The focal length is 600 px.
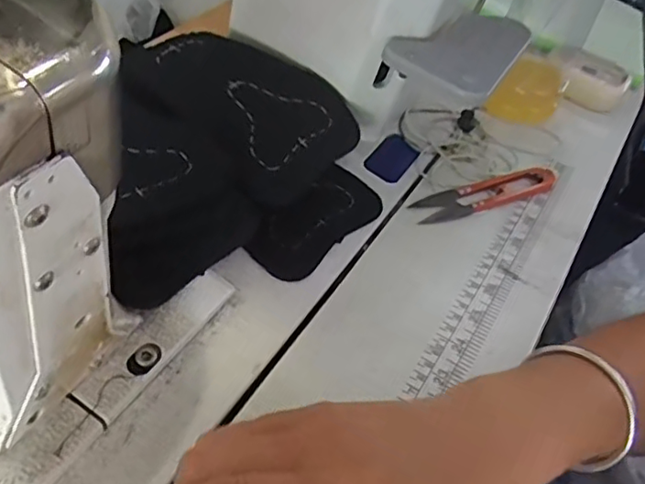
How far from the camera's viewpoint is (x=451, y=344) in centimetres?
34.8

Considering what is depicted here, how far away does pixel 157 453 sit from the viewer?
27.8cm

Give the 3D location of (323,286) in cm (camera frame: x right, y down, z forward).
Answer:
(0.1, 2.7, 36.2)

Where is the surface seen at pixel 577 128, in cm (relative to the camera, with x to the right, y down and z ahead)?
(22.8, -10.1, 53.5)

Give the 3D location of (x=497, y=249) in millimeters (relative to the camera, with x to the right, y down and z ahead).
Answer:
(118, 5, 405)

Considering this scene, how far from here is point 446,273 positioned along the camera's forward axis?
15.06 inches

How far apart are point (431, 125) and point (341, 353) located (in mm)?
230

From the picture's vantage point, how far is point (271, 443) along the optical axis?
199mm

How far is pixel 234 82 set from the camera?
1.245 ft

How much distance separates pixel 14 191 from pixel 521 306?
11.94 inches

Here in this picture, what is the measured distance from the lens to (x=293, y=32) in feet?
1.29

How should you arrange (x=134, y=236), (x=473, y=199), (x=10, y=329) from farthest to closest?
1. (x=473, y=199)
2. (x=134, y=236)
3. (x=10, y=329)

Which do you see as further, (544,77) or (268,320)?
(544,77)

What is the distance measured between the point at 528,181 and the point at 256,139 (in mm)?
218

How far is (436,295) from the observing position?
1.213 ft

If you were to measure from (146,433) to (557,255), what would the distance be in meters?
0.29

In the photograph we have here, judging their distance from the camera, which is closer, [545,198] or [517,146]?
[545,198]

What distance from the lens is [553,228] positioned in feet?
1.40

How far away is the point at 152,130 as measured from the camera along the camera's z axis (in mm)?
344

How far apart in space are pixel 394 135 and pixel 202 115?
17.3cm

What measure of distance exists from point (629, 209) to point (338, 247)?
305mm

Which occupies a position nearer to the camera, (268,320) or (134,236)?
(134,236)

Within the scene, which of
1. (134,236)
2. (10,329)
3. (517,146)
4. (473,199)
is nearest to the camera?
(10,329)
